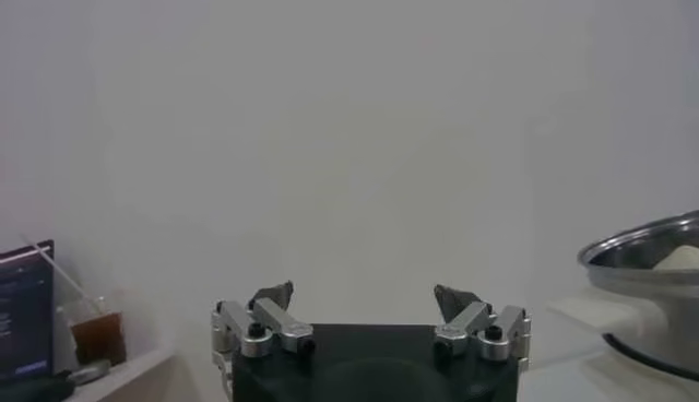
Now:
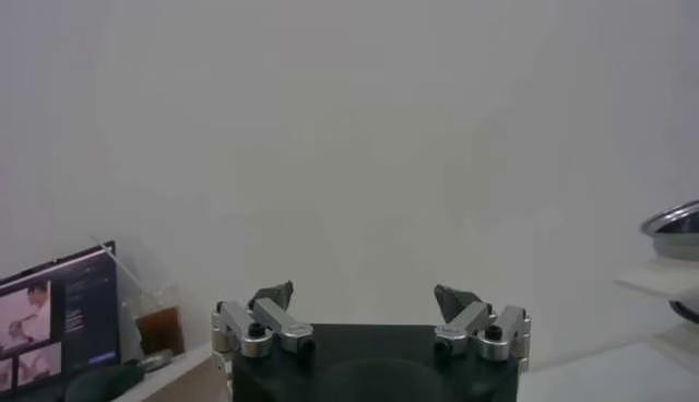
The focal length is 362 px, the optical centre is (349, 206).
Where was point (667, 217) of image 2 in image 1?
[602, 246]
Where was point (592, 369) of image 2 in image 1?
[533, 384]
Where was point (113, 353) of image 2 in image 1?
[44, 362]
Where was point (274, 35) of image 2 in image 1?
[238, 35]
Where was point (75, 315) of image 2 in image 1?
[3, 319]
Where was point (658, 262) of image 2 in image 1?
[591, 293]
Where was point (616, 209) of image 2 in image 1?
[563, 230]
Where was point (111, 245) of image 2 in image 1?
[49, 245]
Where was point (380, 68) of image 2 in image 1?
[345, 78]
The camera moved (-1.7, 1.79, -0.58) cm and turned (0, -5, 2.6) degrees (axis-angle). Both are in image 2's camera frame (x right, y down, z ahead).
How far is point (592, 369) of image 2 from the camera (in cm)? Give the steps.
Same point in image 1: (533, 384)
Lens distortion: small
With the camera's turn undone = (533, 384) rotated by (0, 5, -2.6) degrees = (583, 383)
Disparity in y = 383 - 369 = 14 px
Pixels from centre = 383 - 206 = 177 px
Depth = (focal length * move down - pixels from centre * move ahead) / disparity = (362 * 1.79 - 177 * (-0.58)) / 14 = (647.98 - (-102.66)) / 14 = 750.64 / 14 = 53.6 cm
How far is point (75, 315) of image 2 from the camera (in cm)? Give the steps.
Same point in image 1: (3, 319)
Lens distortion: small
With the camera's turn undone = (3, 319) rotated by (0, 5, -2.6) degrees = (64, 324)
Disparity in x = 64 - 75 = -11 px
Pixels from centre = 64 - 349 = -285 px
Depth = (focal length * move right - pixels from centre * move ahead) / disparity = (362 * (-1.7) - (-285) * (-0.58)) / (-11) = (-615.4 - 165.3) / (-11) = -780.7 / (-11) = 71.0 cm
